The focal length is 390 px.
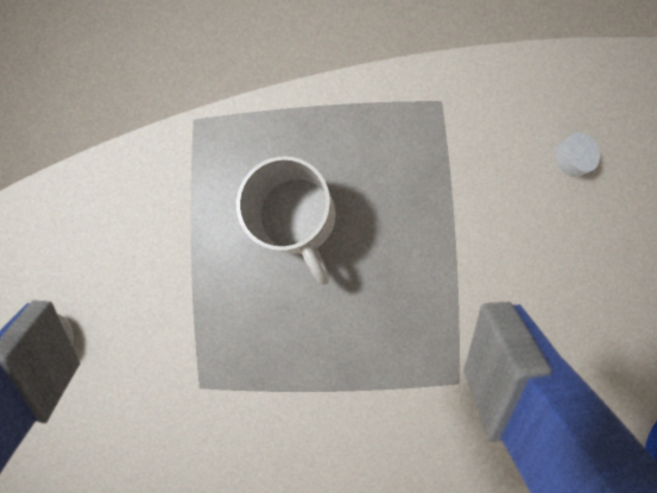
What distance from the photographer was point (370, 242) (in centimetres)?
38.9

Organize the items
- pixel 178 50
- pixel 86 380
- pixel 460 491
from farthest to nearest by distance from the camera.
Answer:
pixel 178 50, pixel 86 380, pixel 460 491

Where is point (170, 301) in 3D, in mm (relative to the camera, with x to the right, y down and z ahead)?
(-172, 60, 402)

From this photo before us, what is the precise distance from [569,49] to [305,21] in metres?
0.967

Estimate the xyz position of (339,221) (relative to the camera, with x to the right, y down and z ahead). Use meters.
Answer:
(0.011, -0.025, 0.392)

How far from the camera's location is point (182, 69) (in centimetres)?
115.6

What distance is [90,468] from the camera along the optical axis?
0.400m

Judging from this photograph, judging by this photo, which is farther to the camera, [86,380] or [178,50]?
[178,50]

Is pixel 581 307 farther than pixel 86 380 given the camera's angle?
No

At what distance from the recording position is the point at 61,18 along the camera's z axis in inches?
48.53

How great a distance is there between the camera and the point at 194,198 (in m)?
0.406

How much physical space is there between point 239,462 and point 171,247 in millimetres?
251

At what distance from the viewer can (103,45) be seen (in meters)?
1.195

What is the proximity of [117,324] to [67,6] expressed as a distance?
1.681m

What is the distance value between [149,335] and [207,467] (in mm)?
166

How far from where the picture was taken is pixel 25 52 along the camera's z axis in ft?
4.069

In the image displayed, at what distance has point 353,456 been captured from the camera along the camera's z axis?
14.85 inches
